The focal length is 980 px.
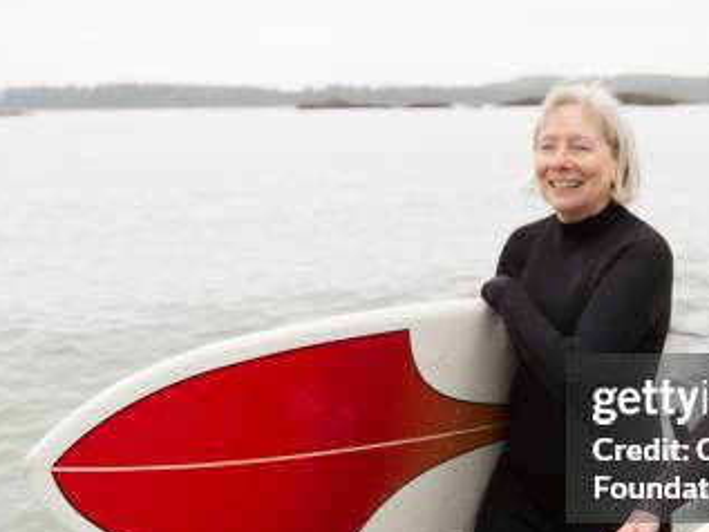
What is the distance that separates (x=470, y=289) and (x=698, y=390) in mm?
810

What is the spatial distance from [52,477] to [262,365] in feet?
2.30

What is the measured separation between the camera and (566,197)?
2.47 meters

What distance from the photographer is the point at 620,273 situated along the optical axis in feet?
7.81

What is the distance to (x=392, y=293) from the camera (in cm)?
1263

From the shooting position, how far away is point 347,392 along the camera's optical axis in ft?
10.5

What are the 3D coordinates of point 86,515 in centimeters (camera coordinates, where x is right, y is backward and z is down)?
(-82, -306, 77)

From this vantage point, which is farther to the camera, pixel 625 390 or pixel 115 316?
pixel 115 316

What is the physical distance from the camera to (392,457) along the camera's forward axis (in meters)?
3.26

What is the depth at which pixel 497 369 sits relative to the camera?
3179 millimetres

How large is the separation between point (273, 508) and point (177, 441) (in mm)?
403

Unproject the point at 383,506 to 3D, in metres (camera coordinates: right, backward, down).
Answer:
(0.10, -3.31, 0.82)

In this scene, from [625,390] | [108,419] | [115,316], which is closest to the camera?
[625,390]

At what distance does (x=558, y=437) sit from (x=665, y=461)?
0.30 metres

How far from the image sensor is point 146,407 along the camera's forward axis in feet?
10.1

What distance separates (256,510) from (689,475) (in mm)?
1524

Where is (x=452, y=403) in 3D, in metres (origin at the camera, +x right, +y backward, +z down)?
(0.33, -3.20, 0.46)

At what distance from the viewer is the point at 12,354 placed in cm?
941

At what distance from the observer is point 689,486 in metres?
2.29

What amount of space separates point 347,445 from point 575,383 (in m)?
1.04

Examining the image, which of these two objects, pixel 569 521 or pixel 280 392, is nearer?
pixel 569 521

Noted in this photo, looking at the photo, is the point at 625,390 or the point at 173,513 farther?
the point at 173,513

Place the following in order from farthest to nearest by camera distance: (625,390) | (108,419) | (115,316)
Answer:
(115,316) → (108,419) → (625,390)
